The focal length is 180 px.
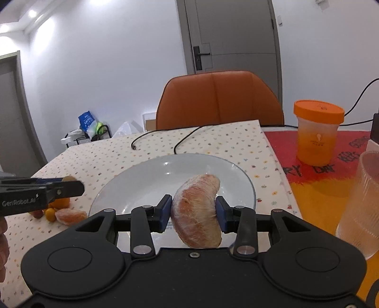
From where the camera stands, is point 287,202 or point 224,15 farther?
point 224,15

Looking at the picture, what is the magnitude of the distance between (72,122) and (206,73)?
6.924 ft

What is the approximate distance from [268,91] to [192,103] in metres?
0.30

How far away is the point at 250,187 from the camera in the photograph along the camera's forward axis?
197 millimetres

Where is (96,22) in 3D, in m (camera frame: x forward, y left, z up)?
(1.306, 1.099, 1.493)

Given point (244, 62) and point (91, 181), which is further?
point (244, 62)

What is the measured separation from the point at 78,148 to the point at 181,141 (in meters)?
0.40

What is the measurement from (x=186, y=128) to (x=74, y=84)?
6.674 feet

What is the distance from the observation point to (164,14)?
1268mm

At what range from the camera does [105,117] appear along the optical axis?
72.76 inches

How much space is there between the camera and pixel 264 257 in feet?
0.16

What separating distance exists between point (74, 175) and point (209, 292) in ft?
1.46

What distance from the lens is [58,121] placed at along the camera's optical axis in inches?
76.62

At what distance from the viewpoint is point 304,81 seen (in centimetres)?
100.7

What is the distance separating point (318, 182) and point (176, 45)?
5.427 feet

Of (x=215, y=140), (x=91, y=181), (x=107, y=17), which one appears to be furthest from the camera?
(x=107, y=17)

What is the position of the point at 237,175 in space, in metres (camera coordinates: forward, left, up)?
(0.229, -0.056, -0.025)

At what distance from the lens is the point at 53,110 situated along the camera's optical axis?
1.88 meters

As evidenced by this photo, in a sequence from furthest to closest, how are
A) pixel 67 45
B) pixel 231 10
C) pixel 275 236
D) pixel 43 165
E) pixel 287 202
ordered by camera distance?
pixel 43 165
pixel 67 45
pixel 231 10
pixel 287 202
pixel 275 236

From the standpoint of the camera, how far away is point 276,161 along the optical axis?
30.0 cm

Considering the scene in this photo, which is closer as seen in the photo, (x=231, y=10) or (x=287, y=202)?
(x=287, y=202)

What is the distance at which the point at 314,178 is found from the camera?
0.813 ft

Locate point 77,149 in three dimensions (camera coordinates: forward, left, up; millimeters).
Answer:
(543, 427, 28)
